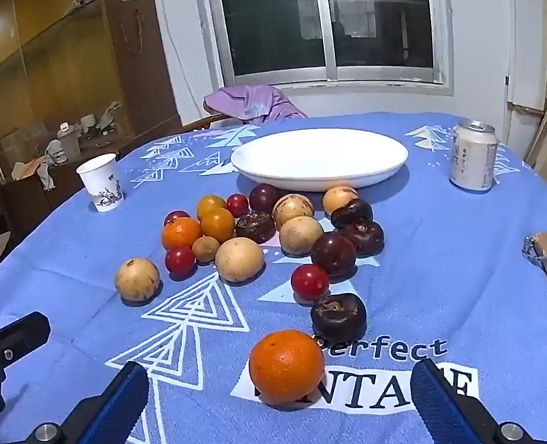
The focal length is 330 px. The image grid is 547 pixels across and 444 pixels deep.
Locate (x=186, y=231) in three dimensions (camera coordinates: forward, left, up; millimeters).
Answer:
(340, 92, -8)

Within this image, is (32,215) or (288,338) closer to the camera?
(288,338)

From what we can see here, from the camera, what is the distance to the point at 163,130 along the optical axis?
4.983 ft

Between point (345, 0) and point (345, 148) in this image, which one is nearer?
point (345, 148)

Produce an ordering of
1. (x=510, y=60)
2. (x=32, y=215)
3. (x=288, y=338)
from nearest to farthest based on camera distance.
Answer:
(x=288, y=338), (x=510, y=60), (x=32, y=215)

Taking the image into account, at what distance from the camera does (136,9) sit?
1.196m

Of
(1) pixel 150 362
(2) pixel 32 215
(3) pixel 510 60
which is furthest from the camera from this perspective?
(2) pixel 32 215

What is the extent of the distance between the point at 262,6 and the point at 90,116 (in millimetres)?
1122

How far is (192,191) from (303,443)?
1.372 ft

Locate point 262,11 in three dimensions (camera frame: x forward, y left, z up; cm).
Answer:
(145.1, 6.0, 110.4)

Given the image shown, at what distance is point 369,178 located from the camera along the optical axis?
377mm

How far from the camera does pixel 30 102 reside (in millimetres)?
1609

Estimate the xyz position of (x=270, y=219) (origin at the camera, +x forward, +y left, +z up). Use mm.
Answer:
(356, 3, 3)

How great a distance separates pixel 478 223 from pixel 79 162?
1476 mm

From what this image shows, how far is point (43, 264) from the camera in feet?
1.272

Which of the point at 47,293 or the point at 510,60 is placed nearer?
the point at 47,293

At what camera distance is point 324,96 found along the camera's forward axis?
1489 millimetres

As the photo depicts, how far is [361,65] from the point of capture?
1.476m

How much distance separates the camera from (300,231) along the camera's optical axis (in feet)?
1.021

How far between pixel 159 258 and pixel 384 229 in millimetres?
251

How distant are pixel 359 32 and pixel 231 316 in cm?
158.9

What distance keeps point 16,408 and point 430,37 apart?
1.848 meters

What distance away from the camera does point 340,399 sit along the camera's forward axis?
0.589ft
